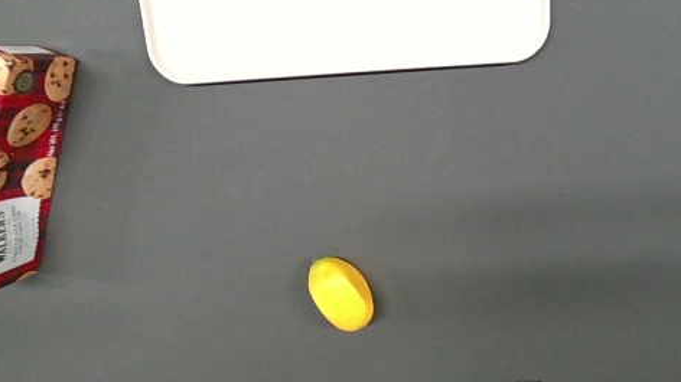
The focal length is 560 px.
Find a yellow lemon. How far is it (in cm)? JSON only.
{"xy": [338, 289], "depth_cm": 56.1}
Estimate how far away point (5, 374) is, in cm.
64.2
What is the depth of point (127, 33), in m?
0.538
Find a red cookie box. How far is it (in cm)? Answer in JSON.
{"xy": [15, 84], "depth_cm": 47.8}
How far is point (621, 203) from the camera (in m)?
0.565
